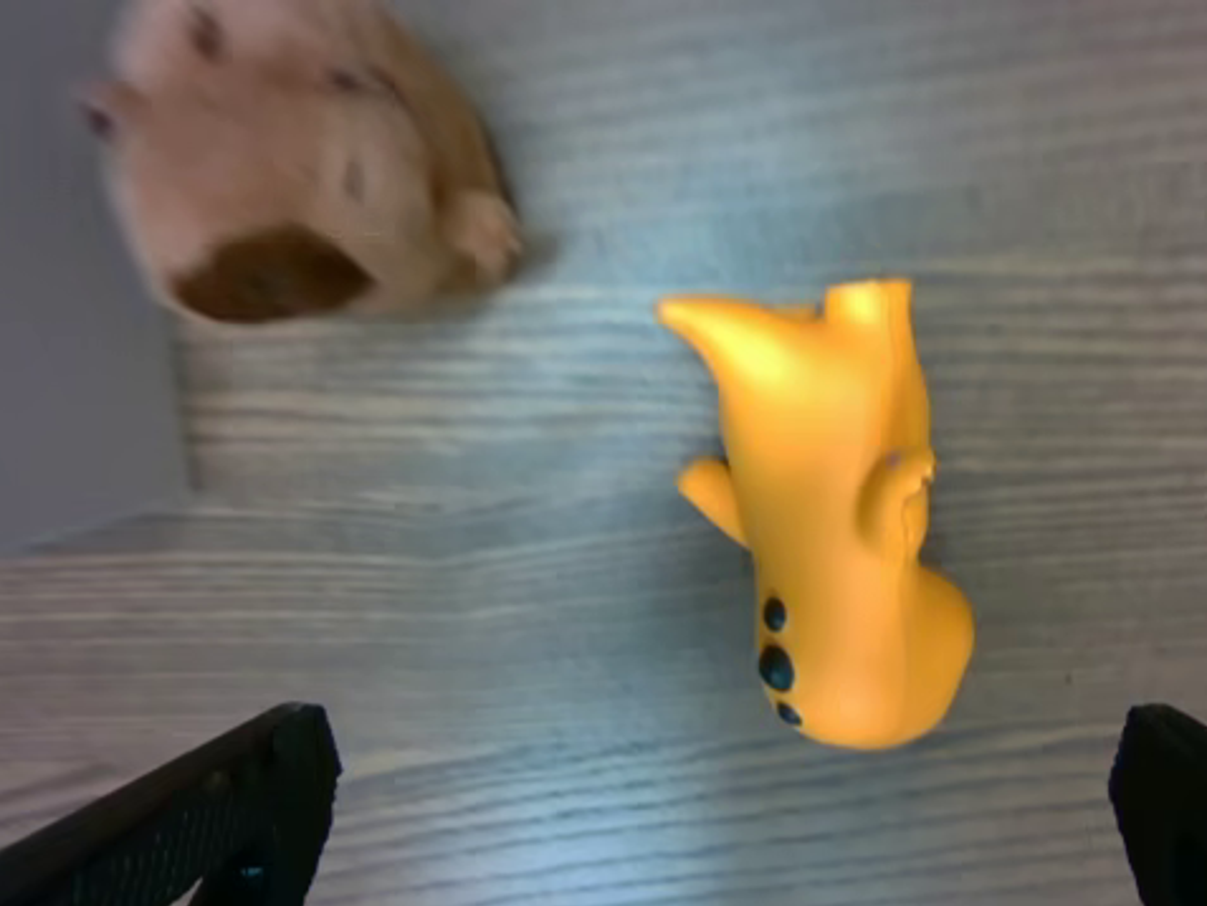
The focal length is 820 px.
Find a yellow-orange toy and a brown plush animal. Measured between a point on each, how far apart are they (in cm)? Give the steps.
Yellow-orange toy: at (816, 492), depth ≈ 22.5 cm
Brown plush animal: at (304, 175), depth ≈ 17.9 cm
Gap in the image plane ≈ 13.8 cm
Depth gap = 22.5 - 17.9 = 4.6 cm
Distance = √(gap in the image plane² + depth gap²) = √(13.8² + 4.6²) = 14.5 cm
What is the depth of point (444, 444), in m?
0.286
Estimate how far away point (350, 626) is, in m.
0.295
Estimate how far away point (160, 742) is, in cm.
30.2
